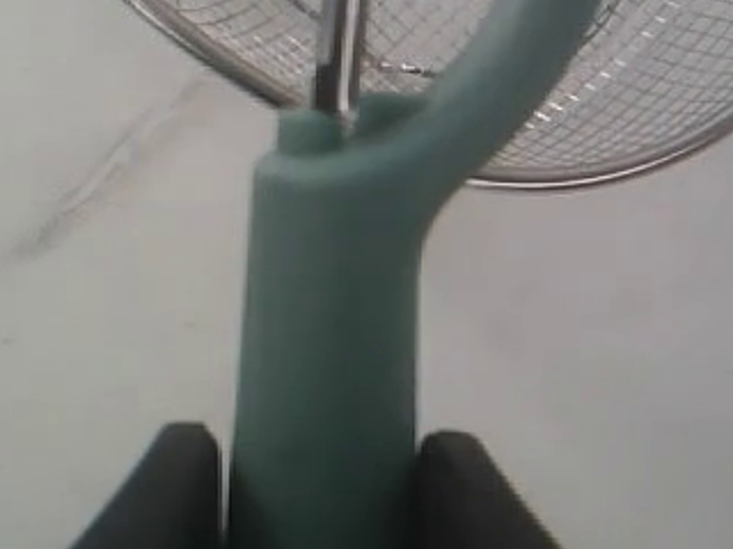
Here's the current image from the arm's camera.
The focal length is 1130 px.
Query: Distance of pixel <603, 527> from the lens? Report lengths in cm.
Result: 34.6
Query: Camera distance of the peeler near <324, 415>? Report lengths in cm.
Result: 11.1
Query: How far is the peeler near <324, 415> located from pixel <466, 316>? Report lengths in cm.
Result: 24.4
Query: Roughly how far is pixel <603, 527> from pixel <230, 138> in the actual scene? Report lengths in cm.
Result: 16.4
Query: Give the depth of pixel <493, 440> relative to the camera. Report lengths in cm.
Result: 34.8
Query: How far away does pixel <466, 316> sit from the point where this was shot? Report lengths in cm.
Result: 35.2
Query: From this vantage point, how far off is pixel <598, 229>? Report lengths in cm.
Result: 35.7
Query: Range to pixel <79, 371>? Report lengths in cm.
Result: 34.3
